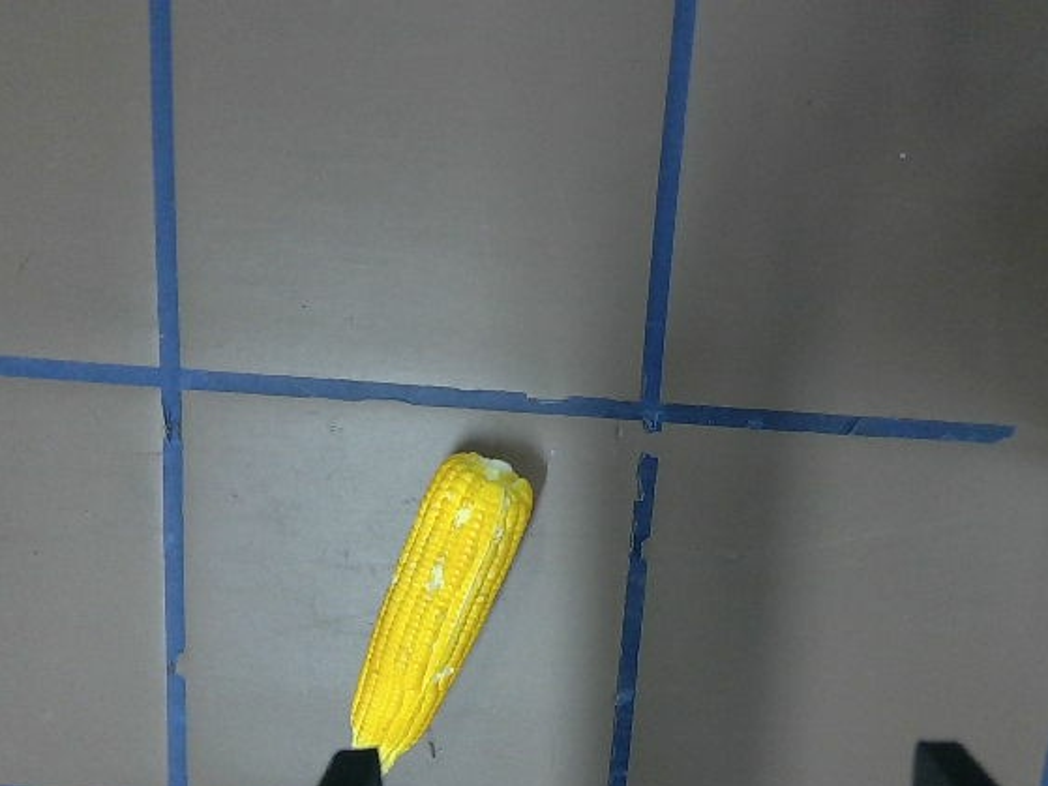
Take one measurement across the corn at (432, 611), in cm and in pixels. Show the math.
Real span ~ 4.6 cm
Edge pixels: (388, 593), (478, 630)
Span in the image = sqrt((478 - 388)**2 + (630 - 593)**2) = 97 px
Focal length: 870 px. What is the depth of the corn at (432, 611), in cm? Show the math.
Distance from the camera = focal length * real span / span in the image = 870 * 4.6 / 97 = 41.3 cm
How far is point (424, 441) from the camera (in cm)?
43.9
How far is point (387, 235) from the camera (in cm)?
41.8
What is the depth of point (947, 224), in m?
0.418
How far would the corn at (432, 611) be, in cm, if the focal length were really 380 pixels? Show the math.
Distance from the camera = focal length * real span / span in the image = 380 * 4.6 / 97 = 18.0 cm
